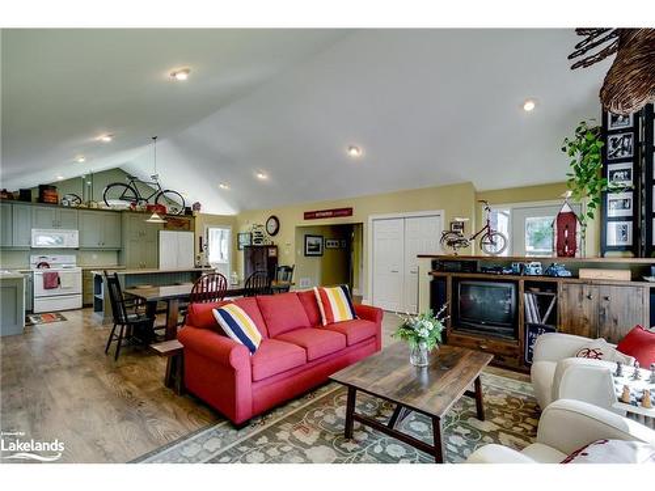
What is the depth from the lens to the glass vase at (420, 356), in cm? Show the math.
Edge pixels: (420, 342), (420, 367)
Physical span across the view ≈ 18.4 cm
Span in pixels = 367 - 342 = 25 px
Focal length ≈ 300 px
Distance = focal length · physical span / span in pixels = 300 · 18.4 / 25 = 220.8 cm
